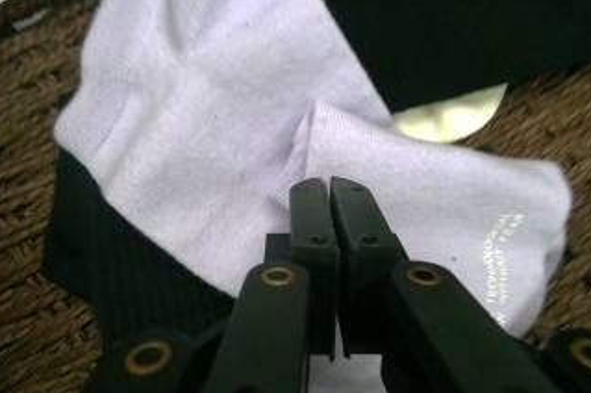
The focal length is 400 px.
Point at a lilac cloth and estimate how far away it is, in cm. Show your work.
Location: (206, 141)
Edge pixels: (214, 284), (369, 82)
Apparent size = √((369 − 214)² + (284 − 82)²) = 255 px
Actual size ≈ 7.1 cm
Distance = focal length × actual size / apparent size = 400 × 7.1 / 255 = 11.1 cm
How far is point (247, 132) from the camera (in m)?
0.10
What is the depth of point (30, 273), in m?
0.14
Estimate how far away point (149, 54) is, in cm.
11.8
